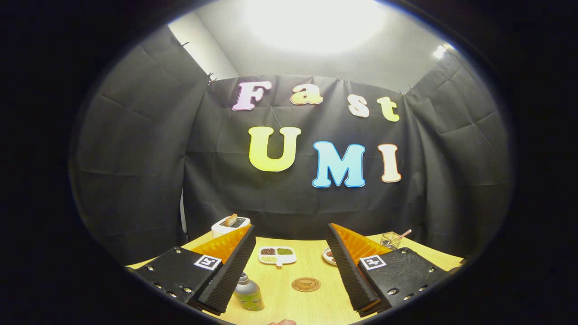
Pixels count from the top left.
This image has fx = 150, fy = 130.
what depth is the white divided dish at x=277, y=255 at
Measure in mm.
Somewhere near 492 millimeters.
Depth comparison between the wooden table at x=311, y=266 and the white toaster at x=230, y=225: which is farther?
The more distant is the white toaster.
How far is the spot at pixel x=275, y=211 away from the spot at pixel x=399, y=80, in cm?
Close to 262 centimeters.
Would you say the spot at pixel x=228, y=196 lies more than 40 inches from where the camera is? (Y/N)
N
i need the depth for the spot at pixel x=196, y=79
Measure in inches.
Around 30 inches.
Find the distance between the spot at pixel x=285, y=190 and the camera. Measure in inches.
30 inches or so.
